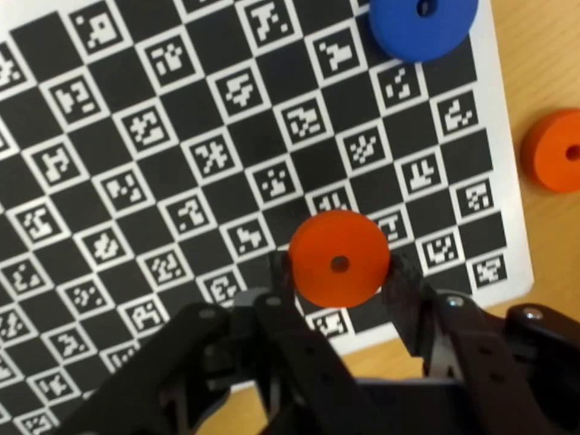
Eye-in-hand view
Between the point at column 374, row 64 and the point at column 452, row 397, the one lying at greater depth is the point at column 374, row 64.
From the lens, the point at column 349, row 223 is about 156 mm away.
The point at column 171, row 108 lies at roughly 171 mm from the camera.
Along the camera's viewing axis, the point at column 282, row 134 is 181 mm out.
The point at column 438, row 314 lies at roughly 122 mm from the camera.
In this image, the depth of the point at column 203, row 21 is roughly 161 mm.
